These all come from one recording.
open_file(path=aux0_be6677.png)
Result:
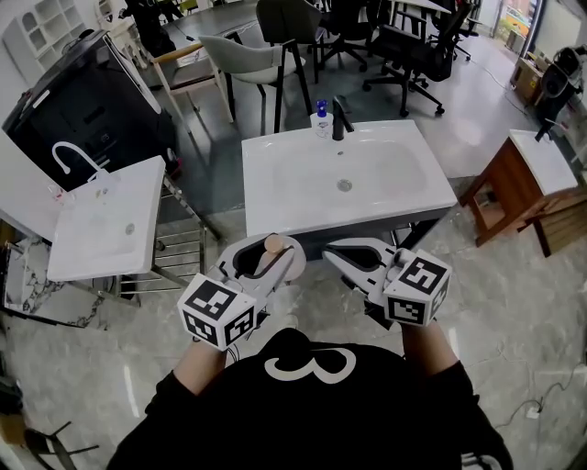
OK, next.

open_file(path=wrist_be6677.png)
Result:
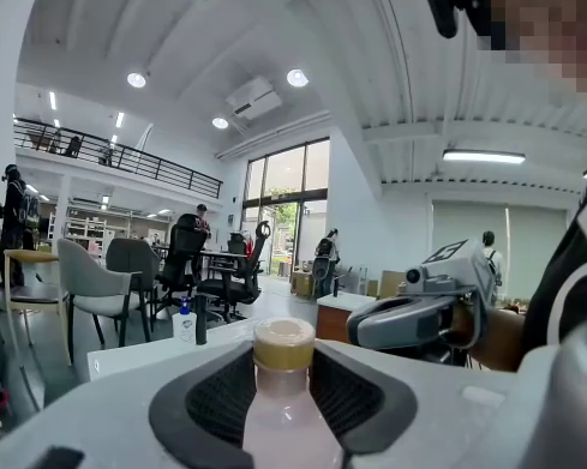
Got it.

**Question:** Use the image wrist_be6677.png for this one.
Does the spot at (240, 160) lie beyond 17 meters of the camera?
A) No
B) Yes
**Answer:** A

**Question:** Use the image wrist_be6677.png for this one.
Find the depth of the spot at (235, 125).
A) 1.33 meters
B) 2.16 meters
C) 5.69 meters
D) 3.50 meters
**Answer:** C

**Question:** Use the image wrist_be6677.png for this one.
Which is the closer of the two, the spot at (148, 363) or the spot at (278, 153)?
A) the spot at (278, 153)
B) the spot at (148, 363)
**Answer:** B

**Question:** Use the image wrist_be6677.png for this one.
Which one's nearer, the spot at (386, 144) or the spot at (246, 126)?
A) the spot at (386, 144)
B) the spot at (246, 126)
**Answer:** A

